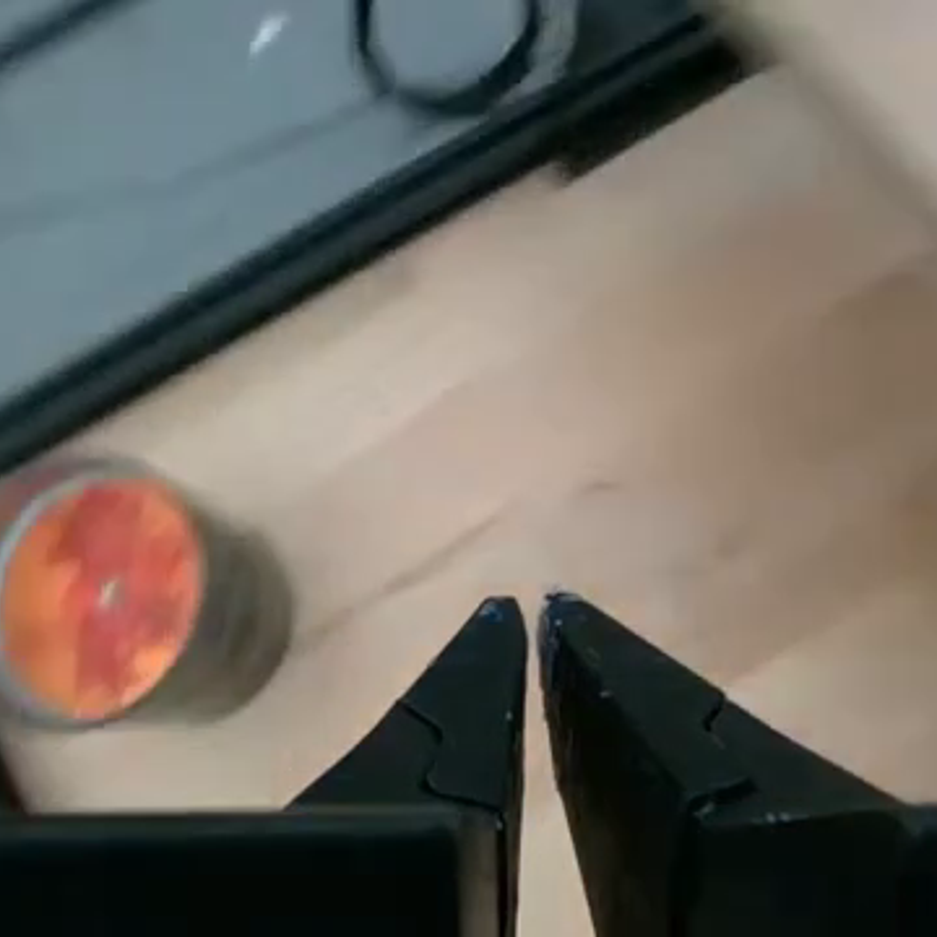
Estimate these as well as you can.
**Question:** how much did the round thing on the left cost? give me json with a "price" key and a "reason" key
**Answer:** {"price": null, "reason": "can't tell the price from a photo"}

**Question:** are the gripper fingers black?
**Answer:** yes, the gripper fingers are black.

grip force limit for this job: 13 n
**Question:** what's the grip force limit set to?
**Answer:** the grip force limit is 13 n.

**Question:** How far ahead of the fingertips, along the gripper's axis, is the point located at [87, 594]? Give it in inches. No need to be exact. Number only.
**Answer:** 4

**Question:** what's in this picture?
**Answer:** a blurry close-up of a light wooden surface with black gripper fingers at the bottom, a round object with a red and orange end on the left, and a grey panel with a black edge at the top left.

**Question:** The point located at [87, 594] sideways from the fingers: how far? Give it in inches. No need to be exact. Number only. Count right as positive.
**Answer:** -4

